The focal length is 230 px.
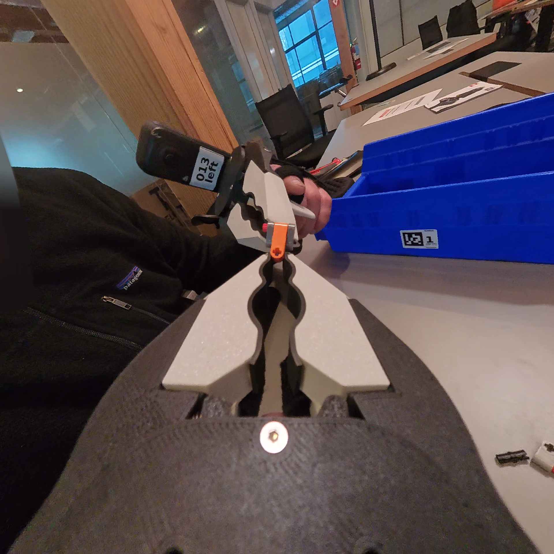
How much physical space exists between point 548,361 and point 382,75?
2550mm

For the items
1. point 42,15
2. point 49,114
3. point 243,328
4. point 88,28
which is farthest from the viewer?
point 42,15

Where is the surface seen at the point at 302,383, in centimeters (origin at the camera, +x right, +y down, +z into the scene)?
(0.8, 3.3, 7.3)

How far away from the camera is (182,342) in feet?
0.246

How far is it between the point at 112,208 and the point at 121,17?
1.295ft

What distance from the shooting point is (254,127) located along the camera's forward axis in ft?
12.118

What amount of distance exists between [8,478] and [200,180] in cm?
29.5

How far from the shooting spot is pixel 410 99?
3.638ft

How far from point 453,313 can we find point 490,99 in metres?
0.836

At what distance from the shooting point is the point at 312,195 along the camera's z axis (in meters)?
0.255

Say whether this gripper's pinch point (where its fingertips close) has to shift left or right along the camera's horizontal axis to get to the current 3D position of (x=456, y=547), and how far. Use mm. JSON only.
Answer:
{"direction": "right", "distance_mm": 28}

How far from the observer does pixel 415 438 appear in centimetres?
5.3

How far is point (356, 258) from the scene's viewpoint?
36.7cm

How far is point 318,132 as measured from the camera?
4.095 meters

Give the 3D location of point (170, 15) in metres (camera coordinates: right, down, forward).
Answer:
(-0.232, -0.572, 0.509)

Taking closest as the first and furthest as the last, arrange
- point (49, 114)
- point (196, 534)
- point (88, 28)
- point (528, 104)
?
1. point (196, 534)
2. point (528, 104)
3. point (88, 28)
4. point (49, 114)

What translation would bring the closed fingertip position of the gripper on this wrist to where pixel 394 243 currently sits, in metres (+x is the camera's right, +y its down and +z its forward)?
(0.161, -0.031, 0.166)

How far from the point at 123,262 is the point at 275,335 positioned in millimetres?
228

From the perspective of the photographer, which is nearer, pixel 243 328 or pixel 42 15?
pixel 243 328

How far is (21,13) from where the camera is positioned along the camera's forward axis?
6.512ft

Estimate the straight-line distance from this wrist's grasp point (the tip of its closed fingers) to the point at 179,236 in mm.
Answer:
331

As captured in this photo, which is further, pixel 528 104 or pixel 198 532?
pixel 528 104

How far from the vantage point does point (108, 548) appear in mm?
36

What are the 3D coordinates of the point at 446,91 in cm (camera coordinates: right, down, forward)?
(69.3, -75.7, 95.0)

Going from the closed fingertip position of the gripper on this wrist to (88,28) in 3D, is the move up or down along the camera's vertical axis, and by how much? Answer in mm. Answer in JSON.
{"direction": "up", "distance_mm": 476}

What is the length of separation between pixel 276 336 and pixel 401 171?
37.4 cm

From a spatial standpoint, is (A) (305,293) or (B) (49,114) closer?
(A) (305,293)
